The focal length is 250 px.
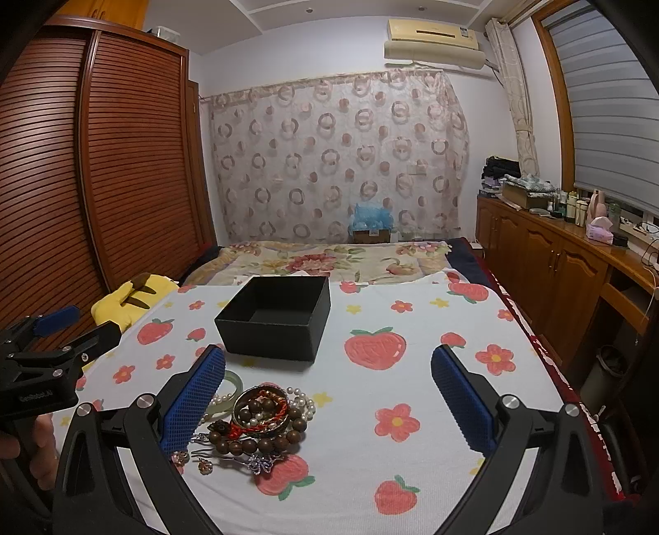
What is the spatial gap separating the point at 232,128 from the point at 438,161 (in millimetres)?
1877

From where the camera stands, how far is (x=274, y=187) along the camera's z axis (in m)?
2.154

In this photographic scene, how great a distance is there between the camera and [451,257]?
4.133 ft

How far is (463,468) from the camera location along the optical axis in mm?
148

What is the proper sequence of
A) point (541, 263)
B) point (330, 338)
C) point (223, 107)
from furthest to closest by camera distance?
point (223, 107)
point (541, 263)
point (330, 338)

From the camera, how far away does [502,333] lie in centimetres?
29.3

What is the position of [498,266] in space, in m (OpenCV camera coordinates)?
(1.323, -0.092, 1.645)

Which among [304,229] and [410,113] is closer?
[410,113]

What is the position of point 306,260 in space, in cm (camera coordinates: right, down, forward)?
(-11.9, -9.4, 138.7)

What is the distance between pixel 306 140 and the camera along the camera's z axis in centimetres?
195.1

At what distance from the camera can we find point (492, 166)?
1630 millimetres

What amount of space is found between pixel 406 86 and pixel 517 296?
73.43 inches

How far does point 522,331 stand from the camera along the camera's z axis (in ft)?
0.930

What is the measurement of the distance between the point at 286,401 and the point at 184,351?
213mm

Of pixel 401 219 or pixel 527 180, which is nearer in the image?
pixel 527 180

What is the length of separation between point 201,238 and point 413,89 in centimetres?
201.5

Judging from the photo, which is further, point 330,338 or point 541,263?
point 541,263

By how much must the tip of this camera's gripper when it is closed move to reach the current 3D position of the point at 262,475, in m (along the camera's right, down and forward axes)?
(-0.059, 0.136, 0.037)

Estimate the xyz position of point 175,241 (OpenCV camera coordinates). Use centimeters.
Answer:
(-80.3, -19.2, 114.9)

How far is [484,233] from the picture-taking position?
1877 mm

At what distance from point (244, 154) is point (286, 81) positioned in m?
0.789

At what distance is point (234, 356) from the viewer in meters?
0.318

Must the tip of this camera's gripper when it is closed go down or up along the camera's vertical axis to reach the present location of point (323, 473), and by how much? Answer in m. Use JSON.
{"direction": "down", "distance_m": 0.130}

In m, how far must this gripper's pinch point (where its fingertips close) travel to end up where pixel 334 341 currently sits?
0.210

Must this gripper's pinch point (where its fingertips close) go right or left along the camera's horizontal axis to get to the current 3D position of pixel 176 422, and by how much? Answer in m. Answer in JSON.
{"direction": "left", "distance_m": 0.050}

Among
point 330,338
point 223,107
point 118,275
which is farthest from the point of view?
point 223,107

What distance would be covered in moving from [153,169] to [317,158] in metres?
1.410
